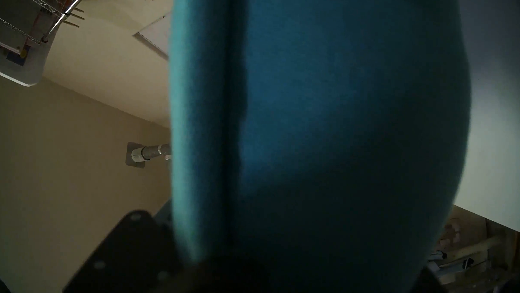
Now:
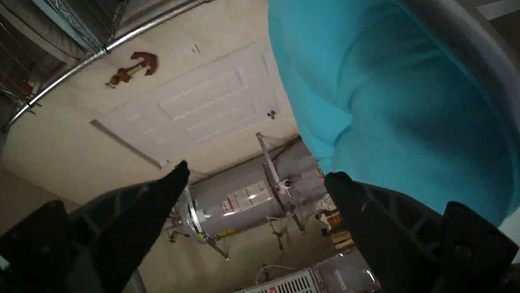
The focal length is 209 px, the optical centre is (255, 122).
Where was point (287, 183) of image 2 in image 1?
hidden
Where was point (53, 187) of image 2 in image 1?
[105, 98]
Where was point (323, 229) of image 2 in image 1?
hidden
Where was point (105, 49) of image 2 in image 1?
out of view
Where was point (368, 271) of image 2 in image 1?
hidden
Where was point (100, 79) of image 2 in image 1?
out of view
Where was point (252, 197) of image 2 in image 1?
hidden
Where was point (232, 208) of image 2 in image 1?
hidden
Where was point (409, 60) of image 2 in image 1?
moved
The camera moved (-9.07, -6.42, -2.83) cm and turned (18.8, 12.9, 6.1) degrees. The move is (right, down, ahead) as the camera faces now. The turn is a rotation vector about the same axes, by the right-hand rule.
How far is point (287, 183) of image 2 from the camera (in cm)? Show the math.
Same point in image 1: hidden, so can't triangulate
Depth by eye ≈ 179.2 cm
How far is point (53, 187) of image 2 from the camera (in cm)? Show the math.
Same point in image 1: (105, 98)
Lens distortion: too large to triangulate
Depth by eye ≈ 170.1 cm
